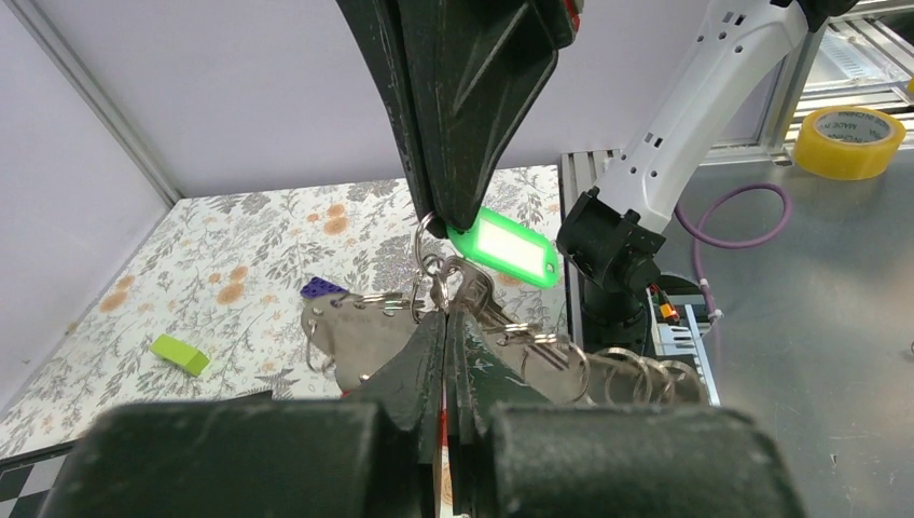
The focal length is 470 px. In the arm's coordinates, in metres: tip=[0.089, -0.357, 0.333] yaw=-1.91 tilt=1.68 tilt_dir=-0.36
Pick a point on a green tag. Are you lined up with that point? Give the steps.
Green tag: at (504, 246)
Going straight down, the gripper lands: below the picture
Error right in the picture ≈ 0.019 m
Error up in the picture ≈ 0.027 m
Picture right, in the arm's axes = (cos(yaw), sin(yaw)) = (cos(-1.91), sin(-1.91)) = (-0.333, -0.943)
Picture up, in the arm's axes = (-sin(yaw), cos(yaw)) = (0.943, -0.333)
Move = error right · picture right + error up · picture up = 0.019 · (-0.333, -0.943) + 0.027 · (0.943, -0.333) = (0.019, -0.027) m
New position = tip + move = (0.089, -0.357) + (0.019, -0.027) = (0.108, -0.384) m
Distance to move = √(0.019² + (-0.027)²) = 0.033 m
Lined up (within 0.02 m)? 0.033 ≥ 0.02, so no
